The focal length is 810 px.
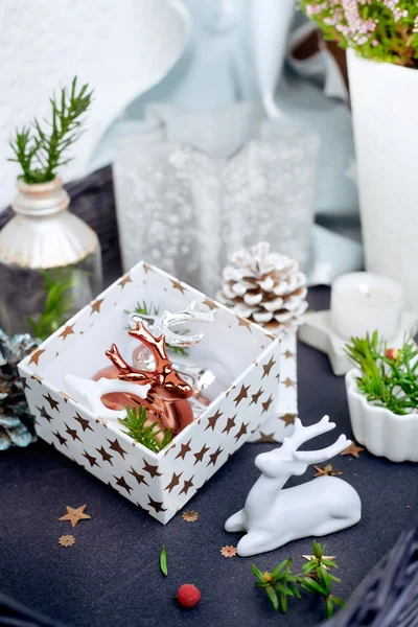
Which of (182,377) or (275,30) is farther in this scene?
(275,30)

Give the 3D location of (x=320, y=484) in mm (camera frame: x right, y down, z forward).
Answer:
(85, 131, 625)

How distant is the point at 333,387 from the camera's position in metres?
0.78

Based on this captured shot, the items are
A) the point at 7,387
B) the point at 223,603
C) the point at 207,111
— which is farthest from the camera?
the point at 207,111

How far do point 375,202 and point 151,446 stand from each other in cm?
37

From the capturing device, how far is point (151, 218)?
887 mm

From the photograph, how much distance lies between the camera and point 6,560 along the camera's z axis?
62 cm

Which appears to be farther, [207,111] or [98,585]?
[207,111]

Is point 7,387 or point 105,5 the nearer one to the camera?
point 7,387

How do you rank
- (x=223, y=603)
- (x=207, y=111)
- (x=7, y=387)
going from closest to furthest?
1. (x=223, y=603)
2. (x=7, y=387)
3. (x=207, y=111)

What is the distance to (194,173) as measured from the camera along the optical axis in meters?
0.86

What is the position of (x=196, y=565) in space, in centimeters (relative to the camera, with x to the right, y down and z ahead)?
(-1, 19, 62)

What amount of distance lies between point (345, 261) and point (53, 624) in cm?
58

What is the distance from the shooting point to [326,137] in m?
0.94

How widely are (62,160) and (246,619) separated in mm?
523

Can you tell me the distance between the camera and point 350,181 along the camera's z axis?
0.95 meters

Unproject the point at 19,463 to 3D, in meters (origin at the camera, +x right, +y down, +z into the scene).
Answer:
(-0.17, 0.13, 0.71)

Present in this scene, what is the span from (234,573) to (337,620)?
0.52 ft

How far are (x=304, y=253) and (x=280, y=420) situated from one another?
271mm

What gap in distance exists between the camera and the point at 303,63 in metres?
0.98

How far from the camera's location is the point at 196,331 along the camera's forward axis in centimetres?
72

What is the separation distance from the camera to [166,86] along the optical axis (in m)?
0.92

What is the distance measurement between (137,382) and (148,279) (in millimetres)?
135
